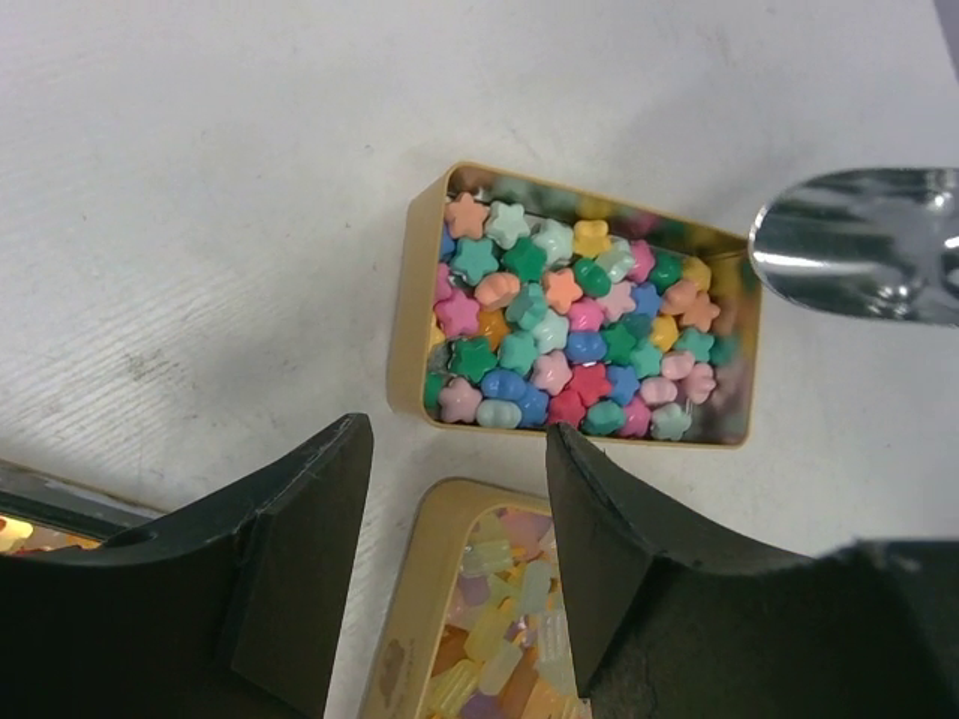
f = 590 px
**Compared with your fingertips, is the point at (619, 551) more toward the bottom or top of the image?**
bottom

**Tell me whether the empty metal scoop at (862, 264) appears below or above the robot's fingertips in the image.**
above

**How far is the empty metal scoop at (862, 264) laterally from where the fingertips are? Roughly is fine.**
right 16 centimetres

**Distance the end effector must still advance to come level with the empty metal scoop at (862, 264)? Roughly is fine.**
around 10 centimetres

